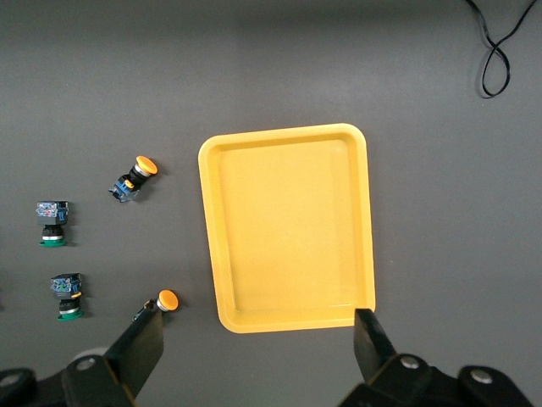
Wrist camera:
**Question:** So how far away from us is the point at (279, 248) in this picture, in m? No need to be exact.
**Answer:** The depth is 0.56 m.

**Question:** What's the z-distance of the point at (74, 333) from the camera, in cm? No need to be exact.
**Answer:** Depth: 61 cm.

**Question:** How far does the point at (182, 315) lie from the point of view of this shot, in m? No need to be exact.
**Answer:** Estimated at 0.59 m.

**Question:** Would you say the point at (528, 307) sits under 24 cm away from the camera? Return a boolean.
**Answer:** false

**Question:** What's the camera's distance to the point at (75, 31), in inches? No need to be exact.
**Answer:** About 21 in from the camera.

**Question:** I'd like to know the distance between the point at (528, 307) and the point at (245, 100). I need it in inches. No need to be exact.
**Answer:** They're about 23 in apart.

